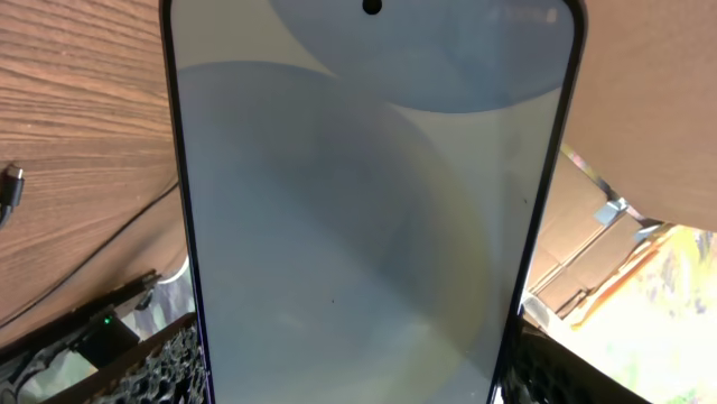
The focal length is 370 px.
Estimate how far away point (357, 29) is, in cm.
6.4
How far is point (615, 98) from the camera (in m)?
0.567
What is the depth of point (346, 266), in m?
0.080
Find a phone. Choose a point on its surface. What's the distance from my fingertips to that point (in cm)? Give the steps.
Where the fingertips would meet: pixel (356, 331), depth: about 9.5 cm
Phone: pixel (359, 213), depth: about 7.6 cm
Forward = object depth - fingertip depth = 7.6 - 9.5 = -1.9 cm
Right of the fingertips: about 0.1 cm
Down from the fingertips: about -3.1 cm
Total distance = sqrt(forward^2 + right^2 + down^2) = sqrt((-1.9)^2 + 0.1^2 + (-3.1)^2) = 3.6 cm
